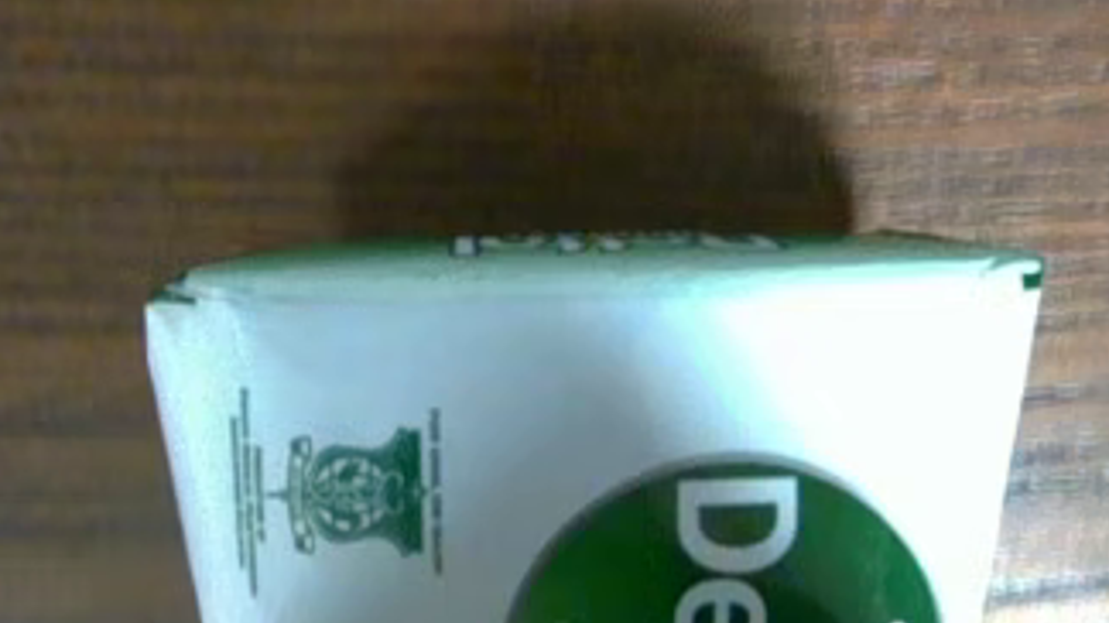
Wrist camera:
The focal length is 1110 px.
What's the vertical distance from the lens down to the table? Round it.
9 centimeters
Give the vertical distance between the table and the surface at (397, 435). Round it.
3 centimeters
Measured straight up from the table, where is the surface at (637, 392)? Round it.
3 centimeters
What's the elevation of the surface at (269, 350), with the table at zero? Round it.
3 centimeters
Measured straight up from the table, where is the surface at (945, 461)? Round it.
3 centimeters
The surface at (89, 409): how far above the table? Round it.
0 centimeters
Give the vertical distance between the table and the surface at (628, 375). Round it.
3 centimeters
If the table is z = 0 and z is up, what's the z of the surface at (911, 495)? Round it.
3 centimeters
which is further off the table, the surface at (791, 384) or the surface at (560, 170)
the surface at (791, 384)
